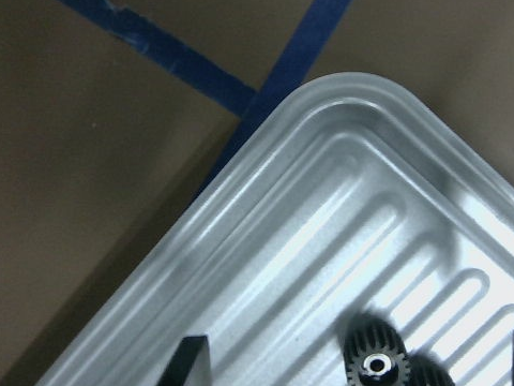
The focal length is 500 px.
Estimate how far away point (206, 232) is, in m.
0.160
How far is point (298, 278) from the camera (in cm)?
16.8
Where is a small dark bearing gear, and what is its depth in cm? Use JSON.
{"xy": [377, 364], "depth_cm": 16.9}
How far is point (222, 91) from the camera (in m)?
0.156
